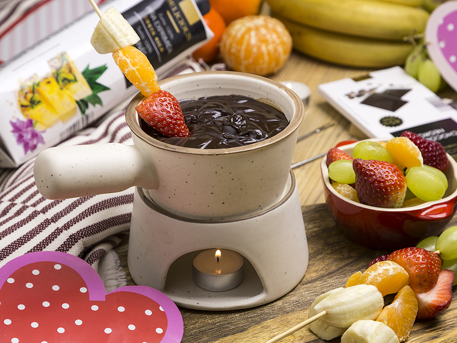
1. width check, the red ceramic bowl at column 393, row 219 vs 2 inches: is it wider
yes
2. Tell me how long the ceramic fondue pot is, end to end. Answer in inches. Digits only.
7.1
3. Pick the farther one: the bowl of fruit at column 391, row 190 or the ceramic fondue pot.
bowl of fruit
